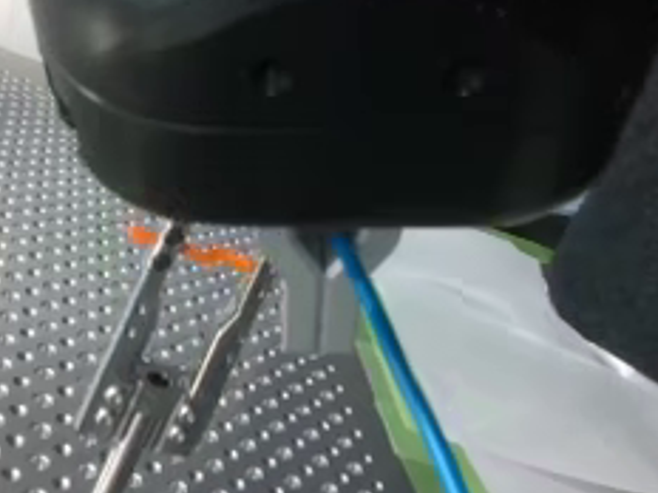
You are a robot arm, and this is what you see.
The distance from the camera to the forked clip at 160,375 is 21 centimeters.
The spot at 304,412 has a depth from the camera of 46 centimeters.
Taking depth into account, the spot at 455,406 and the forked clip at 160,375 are 37 centimeters apart.
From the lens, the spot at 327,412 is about 47 centimeters away.
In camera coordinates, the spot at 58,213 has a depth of 54 centimeters.
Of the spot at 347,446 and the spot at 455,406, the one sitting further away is the spot at 455,406.
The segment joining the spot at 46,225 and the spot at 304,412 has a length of 20 centimeters.
